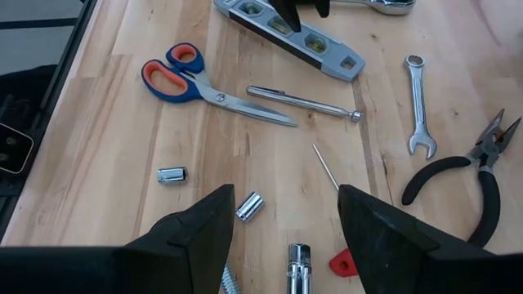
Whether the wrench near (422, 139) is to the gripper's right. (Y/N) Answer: Y.
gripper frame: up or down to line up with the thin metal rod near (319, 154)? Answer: Go down.
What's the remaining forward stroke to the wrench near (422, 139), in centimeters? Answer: Approximately 15.6cm.
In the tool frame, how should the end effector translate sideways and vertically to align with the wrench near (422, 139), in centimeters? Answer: Shift 15.0cm right and 2.9cm down.
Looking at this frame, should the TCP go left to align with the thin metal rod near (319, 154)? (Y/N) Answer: N.
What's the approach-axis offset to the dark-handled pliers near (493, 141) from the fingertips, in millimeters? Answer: Around 145mm forward.
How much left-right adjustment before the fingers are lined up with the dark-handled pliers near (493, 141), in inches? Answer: Estimate: 8.4in right.
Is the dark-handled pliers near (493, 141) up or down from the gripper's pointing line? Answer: Shift down.
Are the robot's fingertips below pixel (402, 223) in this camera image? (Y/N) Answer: N.
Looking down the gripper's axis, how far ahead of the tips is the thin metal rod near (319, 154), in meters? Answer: Roughly 0.155m.
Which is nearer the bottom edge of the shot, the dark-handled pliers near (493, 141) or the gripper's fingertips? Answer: The gripper's fingertips are closer to the bottom edge than the dark-handled pliers near (493, 141).
